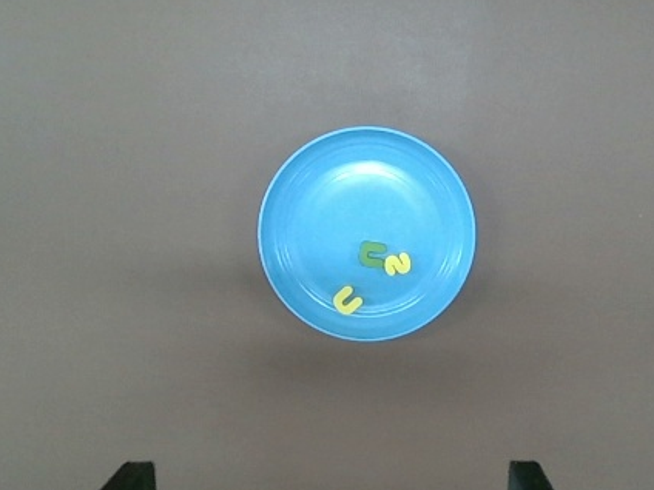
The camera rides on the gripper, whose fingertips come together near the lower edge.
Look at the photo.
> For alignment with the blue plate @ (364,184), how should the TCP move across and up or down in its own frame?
Right 3 millimeters, up 87 millimeters
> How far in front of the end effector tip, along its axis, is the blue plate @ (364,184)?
401 millimeters
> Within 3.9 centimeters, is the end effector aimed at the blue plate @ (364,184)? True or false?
False
